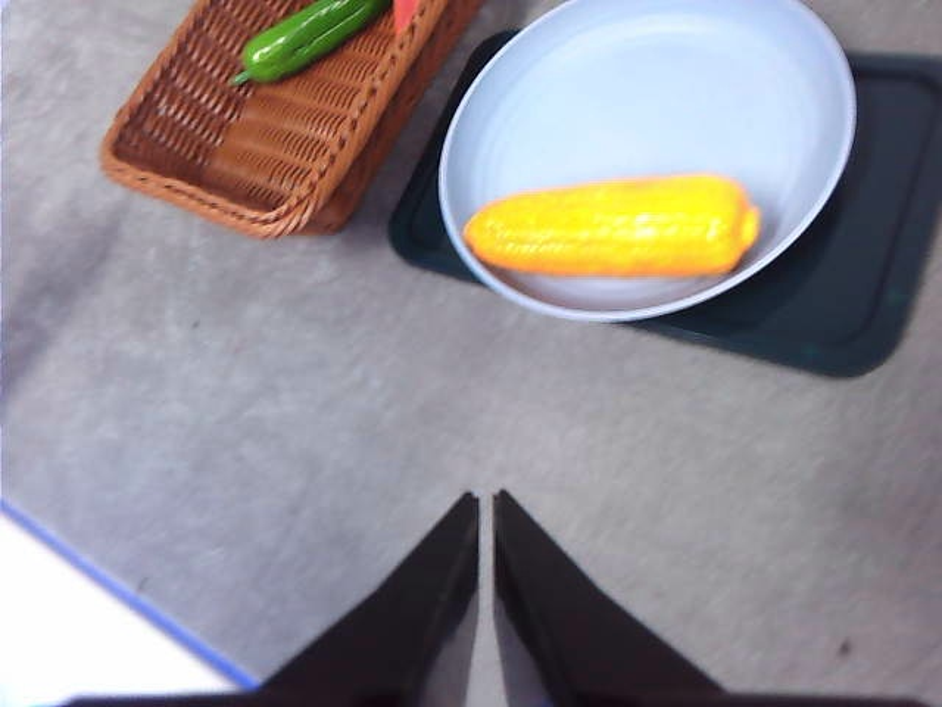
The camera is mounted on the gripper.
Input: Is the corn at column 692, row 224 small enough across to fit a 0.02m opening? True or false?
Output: False.
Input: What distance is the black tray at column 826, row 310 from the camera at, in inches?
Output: Roughly 11.6in.
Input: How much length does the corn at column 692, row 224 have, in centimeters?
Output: I'd put the corn at column 692, row 224 at 13.6cm.
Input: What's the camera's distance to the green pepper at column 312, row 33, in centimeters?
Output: The green pepper at column 312, row 33 sits about 45.9cm away.
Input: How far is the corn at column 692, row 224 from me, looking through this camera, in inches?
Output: 11.1in from the camera.
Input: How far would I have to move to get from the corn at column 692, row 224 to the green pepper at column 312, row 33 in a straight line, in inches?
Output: That's roughly 12.5in.
